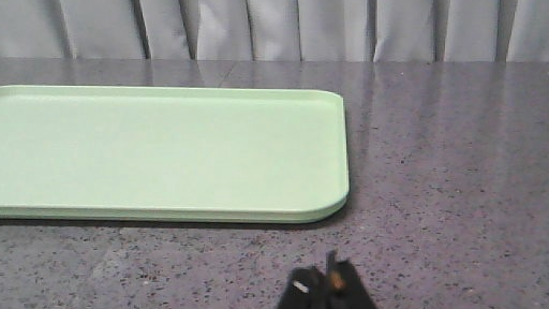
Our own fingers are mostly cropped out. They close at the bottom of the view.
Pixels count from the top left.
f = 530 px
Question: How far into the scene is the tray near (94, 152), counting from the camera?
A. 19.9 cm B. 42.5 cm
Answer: B.

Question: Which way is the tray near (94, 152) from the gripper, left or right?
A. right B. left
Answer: B.

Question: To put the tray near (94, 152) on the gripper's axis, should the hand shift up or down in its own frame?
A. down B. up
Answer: A.

